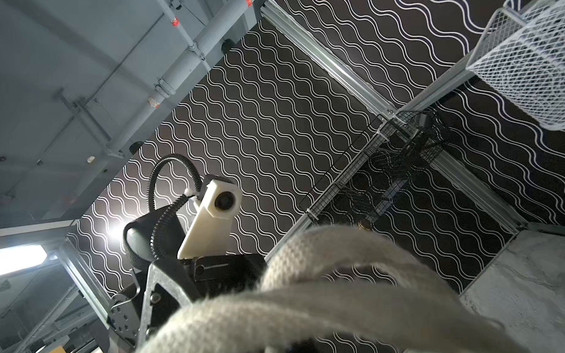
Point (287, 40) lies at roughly 66 cm from the camera.
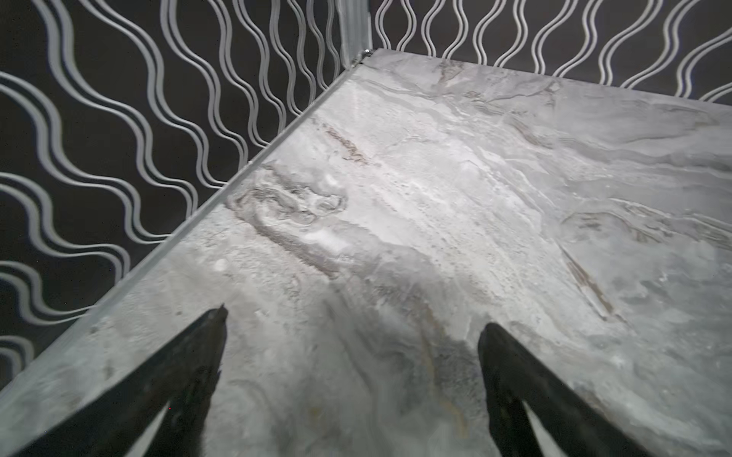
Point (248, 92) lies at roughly 31 cm from the camera.
